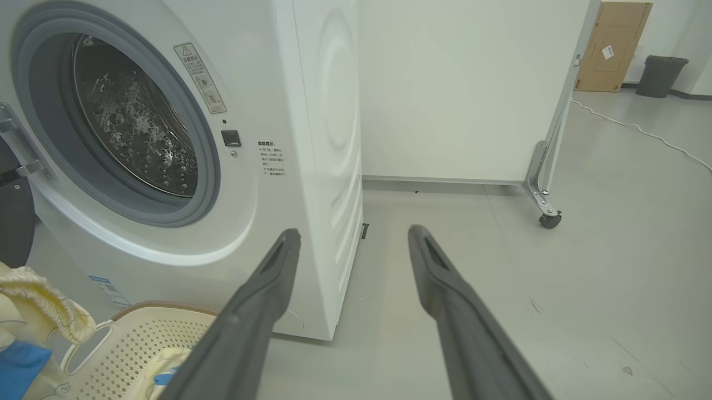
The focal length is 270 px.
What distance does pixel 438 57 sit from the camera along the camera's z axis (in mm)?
795

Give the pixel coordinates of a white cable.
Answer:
(641, 130)

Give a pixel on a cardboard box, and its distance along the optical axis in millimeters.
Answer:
[612, 44], 2066 millimeters

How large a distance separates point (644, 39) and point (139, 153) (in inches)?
135.56

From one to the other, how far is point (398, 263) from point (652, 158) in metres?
1.355

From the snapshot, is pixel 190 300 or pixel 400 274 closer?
pixel 190 300

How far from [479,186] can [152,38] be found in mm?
1066

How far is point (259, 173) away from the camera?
0.351m

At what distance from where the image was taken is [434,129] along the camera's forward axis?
0.911 meters

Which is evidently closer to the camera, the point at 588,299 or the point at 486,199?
the point at 588,299

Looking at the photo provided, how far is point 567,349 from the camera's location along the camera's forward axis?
54.1cm

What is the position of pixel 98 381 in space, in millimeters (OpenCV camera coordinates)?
(-454, 322, 465)

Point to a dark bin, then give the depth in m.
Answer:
(662, 75), 2.051 m

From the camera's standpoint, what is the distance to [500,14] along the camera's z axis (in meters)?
0.718

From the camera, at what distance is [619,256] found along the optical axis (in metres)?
0.736

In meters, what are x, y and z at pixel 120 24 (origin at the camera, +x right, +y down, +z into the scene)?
(-0.259, -0.194, 0.293)

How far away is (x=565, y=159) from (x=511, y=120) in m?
0.598

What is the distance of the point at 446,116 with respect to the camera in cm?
88.3

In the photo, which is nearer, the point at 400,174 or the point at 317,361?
the point at 317,361

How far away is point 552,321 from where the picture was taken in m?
0.596
